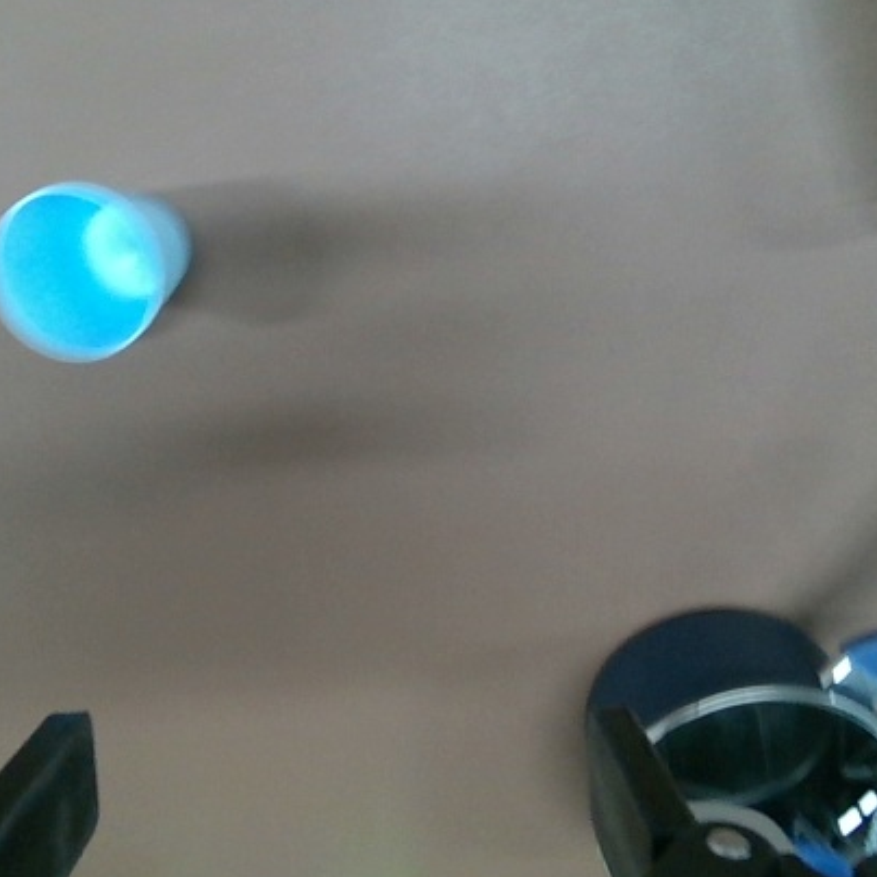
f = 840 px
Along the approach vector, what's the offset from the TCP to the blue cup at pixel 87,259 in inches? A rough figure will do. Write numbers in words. Twelve inches
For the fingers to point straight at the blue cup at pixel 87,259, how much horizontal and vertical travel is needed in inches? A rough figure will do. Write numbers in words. Six inches to the left / four inches up
